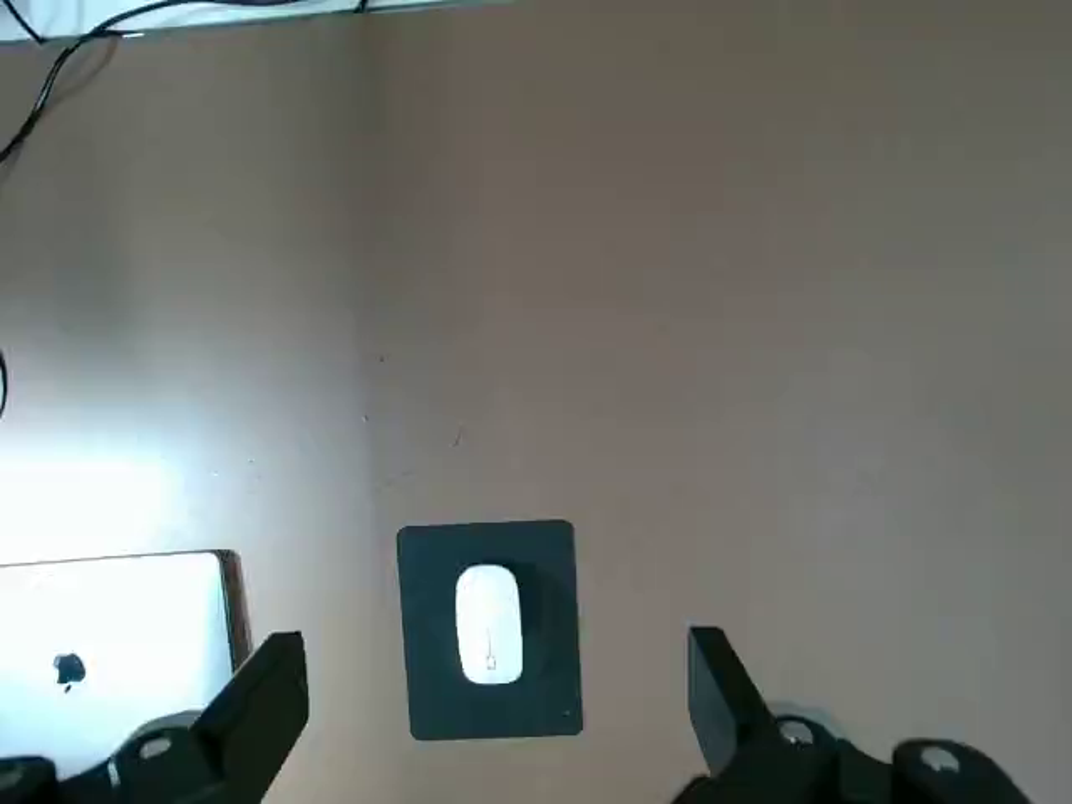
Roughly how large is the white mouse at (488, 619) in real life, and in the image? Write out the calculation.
True size ≈ 10.9 cm
Endpoints: (485, 564), (492, 683)
Size in the image = √((492 − 485)² + (683 − 564)²) = 119 px
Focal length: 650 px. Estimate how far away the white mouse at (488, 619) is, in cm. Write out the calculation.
Distance from the camera = focal length × true size / size in the image = 650 × 10.9 / 119 = 59.5 cm
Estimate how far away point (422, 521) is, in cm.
59.7
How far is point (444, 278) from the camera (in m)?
0.578
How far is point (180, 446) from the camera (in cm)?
59.6
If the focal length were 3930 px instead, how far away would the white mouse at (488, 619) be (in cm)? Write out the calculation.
Distance from the camera = focal length × true size / size in the image = 3930 × 10.9 / 119 = 360.0 cm
